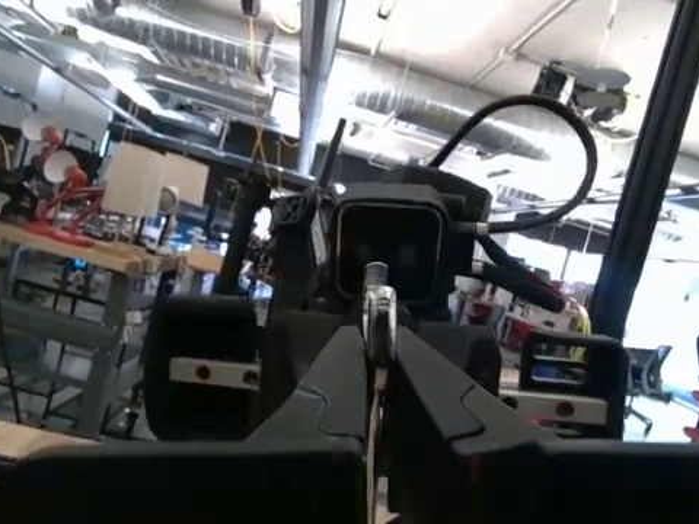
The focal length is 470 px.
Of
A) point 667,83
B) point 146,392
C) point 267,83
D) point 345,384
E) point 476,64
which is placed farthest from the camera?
point 267,83

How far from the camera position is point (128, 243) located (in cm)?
206.2

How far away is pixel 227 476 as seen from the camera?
3.5cm

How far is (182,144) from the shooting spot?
203.39 inches

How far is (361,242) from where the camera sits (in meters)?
0.203

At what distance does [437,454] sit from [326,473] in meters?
0.035

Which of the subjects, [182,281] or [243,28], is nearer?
[182,281]

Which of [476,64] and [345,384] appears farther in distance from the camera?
[476,64]

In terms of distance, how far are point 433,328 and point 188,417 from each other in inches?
4.34

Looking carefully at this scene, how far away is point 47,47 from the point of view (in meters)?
4.767

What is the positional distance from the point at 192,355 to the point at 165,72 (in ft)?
18.030

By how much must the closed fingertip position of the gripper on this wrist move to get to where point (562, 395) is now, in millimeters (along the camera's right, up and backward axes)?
(75, -31, -73)

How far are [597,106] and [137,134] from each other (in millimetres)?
4559

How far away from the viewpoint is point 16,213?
187.9 centimetres

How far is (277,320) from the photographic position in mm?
175

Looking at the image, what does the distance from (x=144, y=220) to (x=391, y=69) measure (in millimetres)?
3043

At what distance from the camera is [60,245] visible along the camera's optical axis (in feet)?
5.805

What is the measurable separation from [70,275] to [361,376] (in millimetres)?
2767

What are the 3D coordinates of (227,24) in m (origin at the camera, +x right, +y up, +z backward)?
(-1.093, 2.135, -4.196)

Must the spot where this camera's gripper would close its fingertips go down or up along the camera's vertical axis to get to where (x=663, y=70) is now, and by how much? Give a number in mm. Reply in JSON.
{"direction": "up", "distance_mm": 243}

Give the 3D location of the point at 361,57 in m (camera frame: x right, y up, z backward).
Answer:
(0.110, 1.874, -4.333)

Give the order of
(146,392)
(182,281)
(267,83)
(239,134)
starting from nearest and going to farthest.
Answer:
(146,392) → (182,281) → (267,83) → (239,134)

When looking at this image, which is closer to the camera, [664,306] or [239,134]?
[664,306]

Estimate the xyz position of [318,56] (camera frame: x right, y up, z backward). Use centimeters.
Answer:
(-22.7, 147.4, -337.4)

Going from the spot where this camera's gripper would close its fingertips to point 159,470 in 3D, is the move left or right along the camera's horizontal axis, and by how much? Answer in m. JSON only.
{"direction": "left", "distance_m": 0.021}

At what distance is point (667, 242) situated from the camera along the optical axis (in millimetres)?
4594

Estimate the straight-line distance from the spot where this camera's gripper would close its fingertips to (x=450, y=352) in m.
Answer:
0.063
